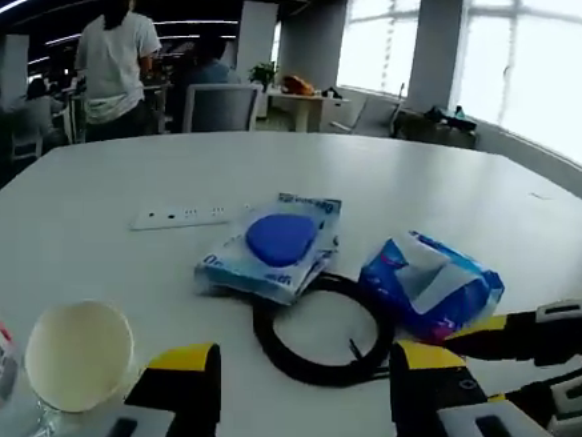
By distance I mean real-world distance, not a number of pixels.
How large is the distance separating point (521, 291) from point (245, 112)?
1.66 meters

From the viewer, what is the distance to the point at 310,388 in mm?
192

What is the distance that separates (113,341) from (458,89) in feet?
11.19

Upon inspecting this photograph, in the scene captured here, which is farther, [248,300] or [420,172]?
[420,172]

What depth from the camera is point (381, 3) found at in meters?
3.41

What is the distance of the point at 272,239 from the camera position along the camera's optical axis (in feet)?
1.08

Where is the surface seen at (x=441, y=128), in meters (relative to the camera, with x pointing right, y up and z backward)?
(1.335, 0.809, -2.166)

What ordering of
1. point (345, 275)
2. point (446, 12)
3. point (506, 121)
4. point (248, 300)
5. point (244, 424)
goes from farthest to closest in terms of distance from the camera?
point (446, 12)
point (506, 121)
point (345, 275)
point (248, 300)
point (244, 424)

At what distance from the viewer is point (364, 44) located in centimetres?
396.6

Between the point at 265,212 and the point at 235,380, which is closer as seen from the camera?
the point at 235,380

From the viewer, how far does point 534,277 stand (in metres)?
0.32

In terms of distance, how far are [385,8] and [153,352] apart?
491.0cm

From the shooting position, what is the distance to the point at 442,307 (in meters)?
0.22

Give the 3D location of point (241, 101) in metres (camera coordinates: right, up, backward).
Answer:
(-0.307, 0.699, -1.581)

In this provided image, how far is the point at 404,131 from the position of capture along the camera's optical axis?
8.700ft

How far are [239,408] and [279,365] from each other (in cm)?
5.0

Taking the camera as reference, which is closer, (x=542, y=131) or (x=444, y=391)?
(x=444, y=391)

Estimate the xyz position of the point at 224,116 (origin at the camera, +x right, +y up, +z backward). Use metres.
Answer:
(-0.407, 0.606, -1.579)

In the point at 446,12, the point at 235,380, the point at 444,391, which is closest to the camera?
the point at 444,391

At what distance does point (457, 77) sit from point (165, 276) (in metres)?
3.34

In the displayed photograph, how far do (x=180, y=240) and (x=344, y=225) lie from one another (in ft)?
0.78

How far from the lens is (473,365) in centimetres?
20.1

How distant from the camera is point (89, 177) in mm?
511
